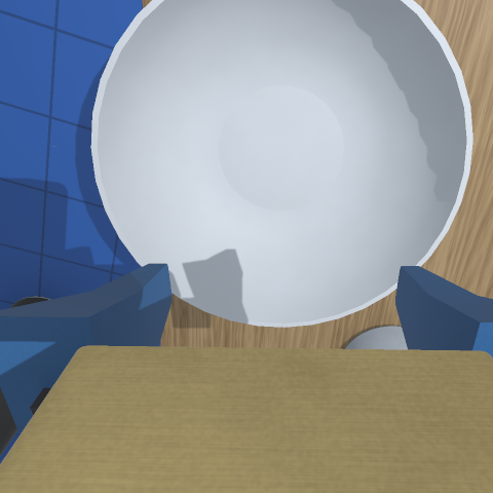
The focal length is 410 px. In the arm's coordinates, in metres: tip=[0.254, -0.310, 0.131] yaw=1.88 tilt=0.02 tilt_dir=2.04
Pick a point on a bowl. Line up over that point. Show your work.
Bowl: pixel (281, 151)
Spot straight below the gripper: (280, 164)
Error right in the picture ≈ 0.001 m
Error up in the picture ≈ 0.008 m
Picture right, in the arm's axes = (cos(yaw), sin(yaw)) = (cos(1.88), sin(1.88)) = (-0.304, 0.953)
Picture up, in the arm's axes = (-sin(yaw), cos(yaw)) = (-0.953, -0.304)
Move = error right × picture right + error up × picture up = 0.001 × (-0.304, 0.953) + 0.008 × (-0.953, -0.304) = (-0.008, -0.001) m
Goal = tip + move = (0.254, -0.310) + (-0.008, -0.001) = (0.246, -0.311) m
Distance to move = √((-0.008)² + (-0.001)²) = 0.008 m
Lined up before the move (within 0.02 m)? 0.008 < 0.02, so yes
